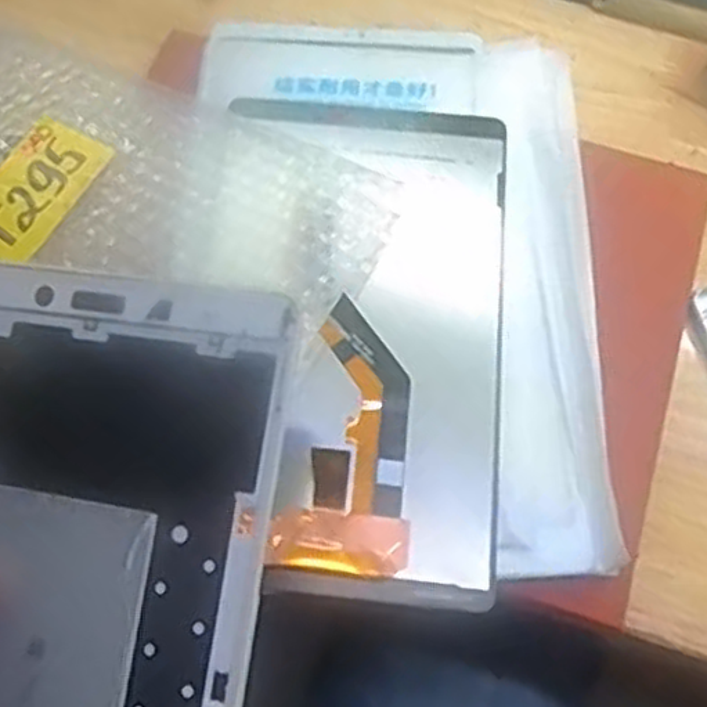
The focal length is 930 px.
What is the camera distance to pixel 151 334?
0.26m

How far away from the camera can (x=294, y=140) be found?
377 mm

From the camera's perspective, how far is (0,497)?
260mm

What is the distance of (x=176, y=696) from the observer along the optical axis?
0.795ft

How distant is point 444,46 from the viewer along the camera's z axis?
1.368 ft

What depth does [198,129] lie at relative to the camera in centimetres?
38.1

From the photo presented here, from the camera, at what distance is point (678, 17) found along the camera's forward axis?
43.1 cm

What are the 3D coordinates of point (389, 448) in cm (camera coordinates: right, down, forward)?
(1.2, 3.4, 33.4)

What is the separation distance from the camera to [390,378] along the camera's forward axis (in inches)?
13.67

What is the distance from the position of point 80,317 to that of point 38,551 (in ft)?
0.22

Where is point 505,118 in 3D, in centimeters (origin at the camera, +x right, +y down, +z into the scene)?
(6.4, -10.1, 39.8)

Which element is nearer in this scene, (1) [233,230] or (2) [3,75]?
(1) [233,230]

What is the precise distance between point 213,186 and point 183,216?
18mm

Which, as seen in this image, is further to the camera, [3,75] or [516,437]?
[3,75]

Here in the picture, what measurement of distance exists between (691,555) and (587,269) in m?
0.11

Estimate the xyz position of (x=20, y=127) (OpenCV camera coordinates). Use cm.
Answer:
(-14.2, -9.6, 38.5)

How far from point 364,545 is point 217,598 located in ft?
0.28

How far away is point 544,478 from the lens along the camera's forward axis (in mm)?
341

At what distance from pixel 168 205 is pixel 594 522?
0.20m

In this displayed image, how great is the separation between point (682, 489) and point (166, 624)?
0.20 m
